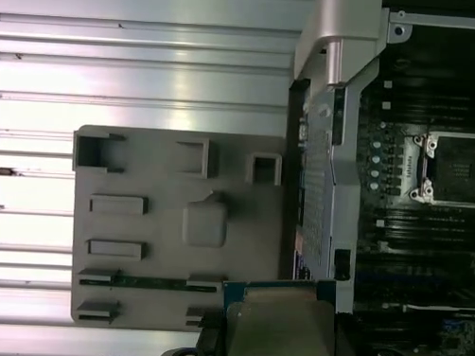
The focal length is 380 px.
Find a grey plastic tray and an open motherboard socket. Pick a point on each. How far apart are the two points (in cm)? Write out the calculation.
Grey plastic tray: at (145, 165), depth: about 38.4 cm
Open motherboard socket: at (456, 169), depth: about 38.1 cm
Difference in the image plane: about 31.9 cm
Depth difference = 38.4 - 38.1 = 0.3 cm
Total distance = sqrt(difference in the image plane^2 + depth difference^2) = sqrt(31.9^2 + 0.3^2) = 31.9 cm
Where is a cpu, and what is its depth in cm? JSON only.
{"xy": [277, 348], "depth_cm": 14.2}
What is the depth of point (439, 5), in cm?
22.4
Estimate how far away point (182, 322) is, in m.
0.39
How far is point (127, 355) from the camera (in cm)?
39.7
